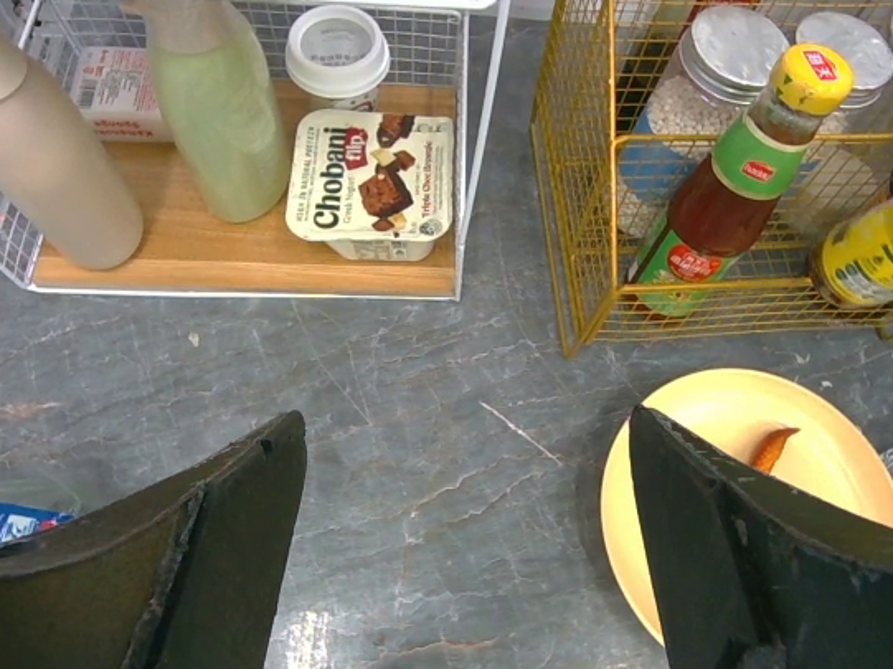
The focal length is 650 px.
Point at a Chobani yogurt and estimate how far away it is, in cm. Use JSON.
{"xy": [372, 170], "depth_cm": 44.2}
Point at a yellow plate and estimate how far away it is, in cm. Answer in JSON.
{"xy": [732, 405], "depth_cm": 44.5}
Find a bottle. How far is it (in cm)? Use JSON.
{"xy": [5, 108], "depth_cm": 32.7}
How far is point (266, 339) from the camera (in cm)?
44.7
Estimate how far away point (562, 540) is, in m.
0.412
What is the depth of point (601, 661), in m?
0.387
